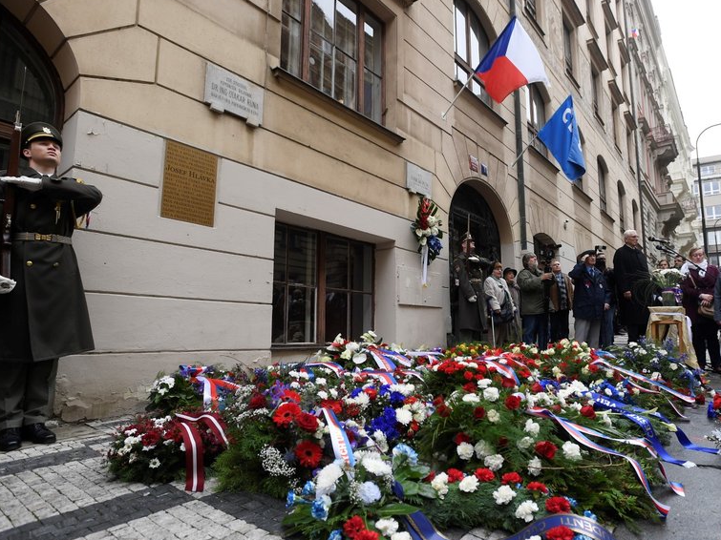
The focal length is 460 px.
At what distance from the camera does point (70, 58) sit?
12.8 feet

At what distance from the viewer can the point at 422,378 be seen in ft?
10.8

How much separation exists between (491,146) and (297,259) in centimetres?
526

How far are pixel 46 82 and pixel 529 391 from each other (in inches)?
181

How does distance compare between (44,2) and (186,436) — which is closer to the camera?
(186,436)

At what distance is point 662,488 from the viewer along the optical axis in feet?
6.64

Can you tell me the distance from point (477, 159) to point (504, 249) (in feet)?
6.67

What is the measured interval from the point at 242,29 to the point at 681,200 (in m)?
43.8

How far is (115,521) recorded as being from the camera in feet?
6.50

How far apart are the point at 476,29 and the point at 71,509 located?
33.8 feet

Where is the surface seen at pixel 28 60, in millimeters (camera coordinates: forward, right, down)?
(4143, -2735, -1734)

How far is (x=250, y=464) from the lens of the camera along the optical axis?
7.57 feet

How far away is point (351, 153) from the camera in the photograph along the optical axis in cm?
596

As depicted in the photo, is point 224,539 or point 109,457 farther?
point 109,457

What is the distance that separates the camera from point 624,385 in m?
3.55

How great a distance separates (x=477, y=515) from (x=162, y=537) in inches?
48.2

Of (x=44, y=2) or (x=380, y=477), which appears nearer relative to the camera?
(x=380, y=477)

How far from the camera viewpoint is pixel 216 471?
2488 mm

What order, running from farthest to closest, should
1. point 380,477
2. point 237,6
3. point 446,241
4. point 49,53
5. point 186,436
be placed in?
point 446,241 → point 237,6 → point 49,53 → point 186,436 → point 380,477

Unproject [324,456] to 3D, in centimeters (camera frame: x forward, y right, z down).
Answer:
(222, -17, 91)

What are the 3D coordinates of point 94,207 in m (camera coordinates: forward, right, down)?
(3.46, -1.87, -0.44)

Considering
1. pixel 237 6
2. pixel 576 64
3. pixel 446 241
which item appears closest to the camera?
pixel 237 6

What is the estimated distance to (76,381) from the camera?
11.7 ft
